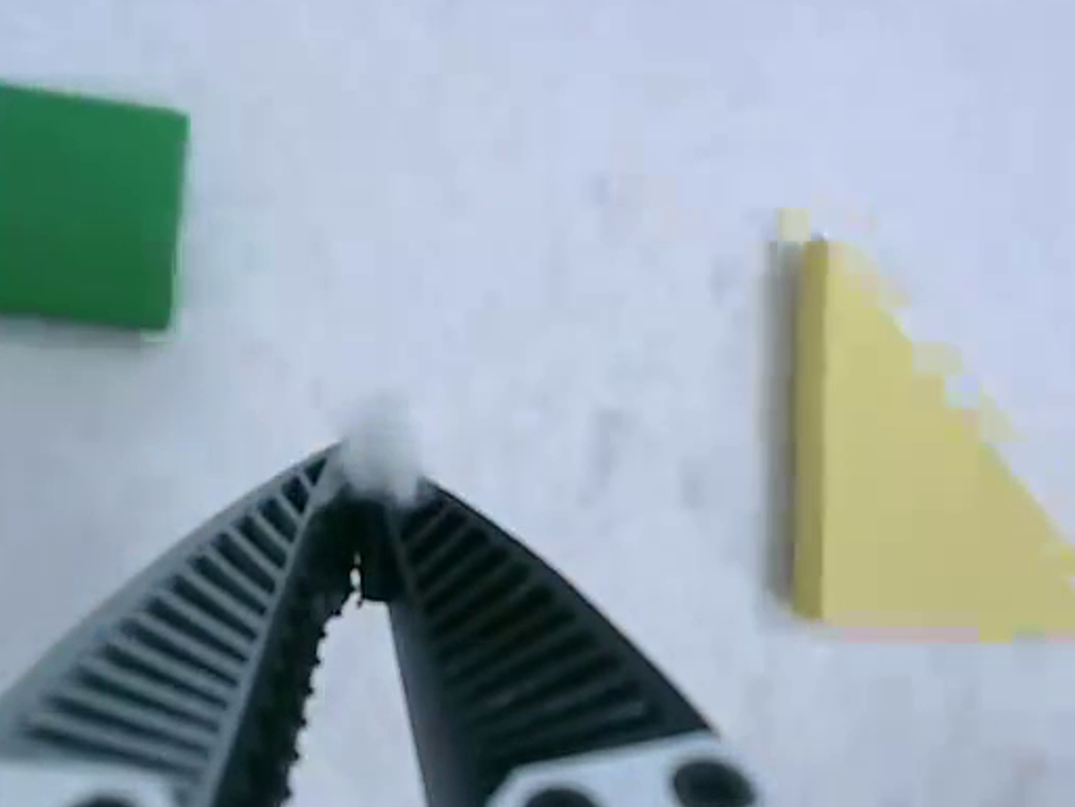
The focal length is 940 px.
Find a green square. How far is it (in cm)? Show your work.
Location: (63, 206)
Endpoints: (48, 319), (76, 92)
Apparent size = √((76 − 48)² + (319 − 92)²) = 229 px
True size ≈ 3.6 cm
Depth = focal length × true size / apparent size = 940 × 3.6 / 229 = 14.8 cm
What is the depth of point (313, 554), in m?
0.106
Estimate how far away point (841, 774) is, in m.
0.173
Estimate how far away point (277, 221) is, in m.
0.165
